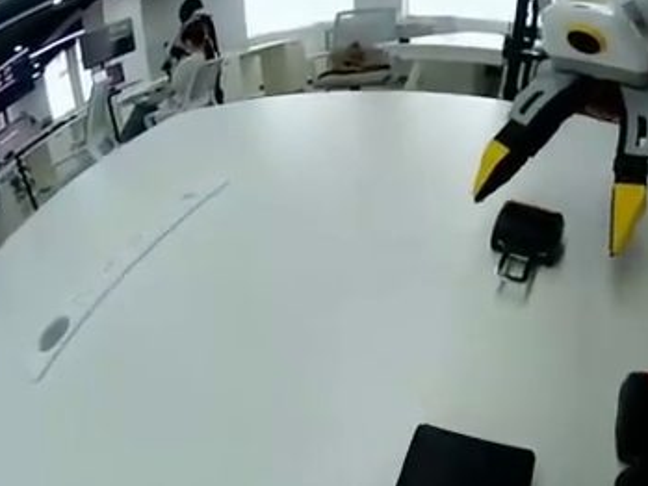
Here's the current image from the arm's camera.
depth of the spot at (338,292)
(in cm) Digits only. 26.2
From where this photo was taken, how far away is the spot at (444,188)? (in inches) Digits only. 14.5
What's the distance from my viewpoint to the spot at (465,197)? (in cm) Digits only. 34.6
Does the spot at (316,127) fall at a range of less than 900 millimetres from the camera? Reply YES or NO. YES.
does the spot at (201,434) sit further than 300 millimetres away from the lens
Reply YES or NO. NO.
